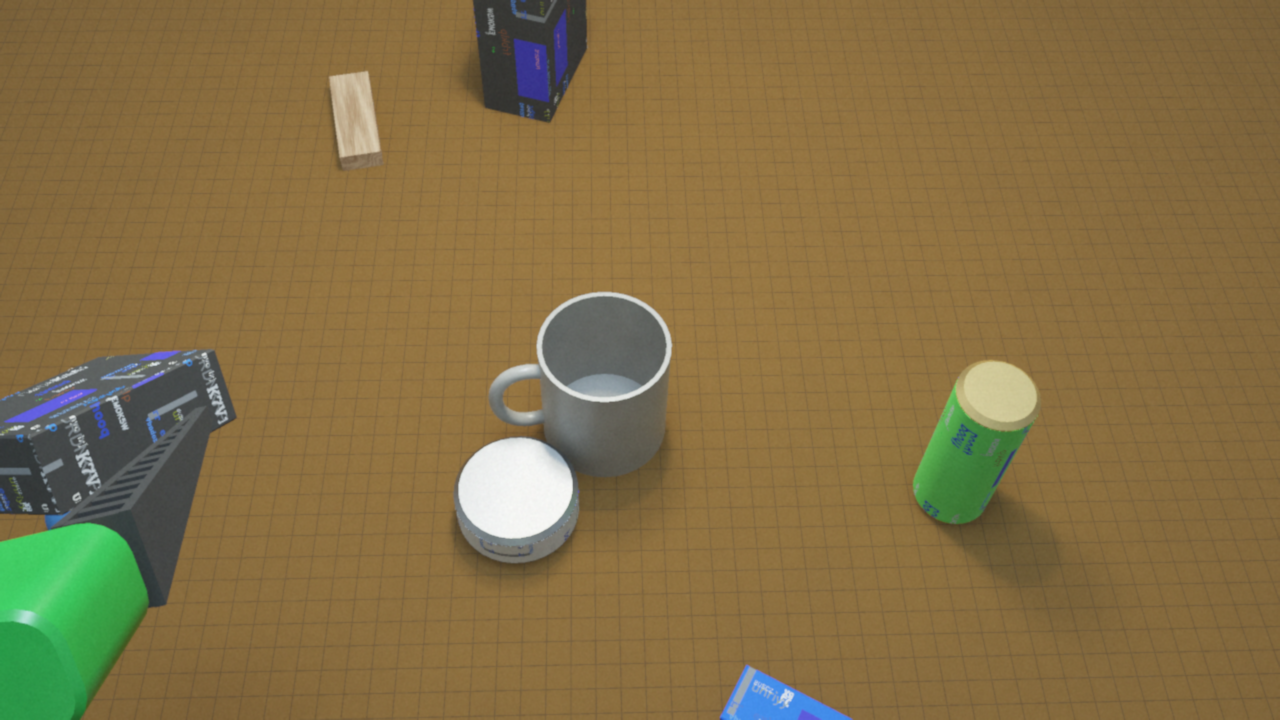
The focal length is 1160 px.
If I'm looking through this camera, how far away is the can at (516,499)? -> 788 mm
If I'm looking through this camera, how far away is the mug at (603,365)? -> 876 mm
If I'm looking through this camera, how far away is point (196,414)? -> 398 mm
If I'm looking through this camera, how far away is point (2,623)? -> 240 mm
